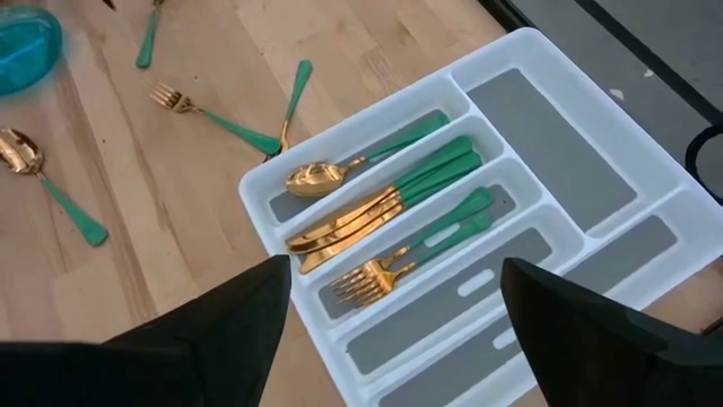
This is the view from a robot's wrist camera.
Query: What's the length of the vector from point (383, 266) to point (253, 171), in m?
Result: Approximately 0.17 meters
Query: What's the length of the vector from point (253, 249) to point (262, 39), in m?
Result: Approximately 0.30 meters
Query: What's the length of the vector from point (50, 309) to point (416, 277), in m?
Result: Approximately 0.39 meters
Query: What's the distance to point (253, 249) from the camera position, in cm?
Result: Approximately 39 centimeters
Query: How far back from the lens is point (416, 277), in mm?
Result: Approximately 374 millimeters
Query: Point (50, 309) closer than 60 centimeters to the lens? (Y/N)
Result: Y
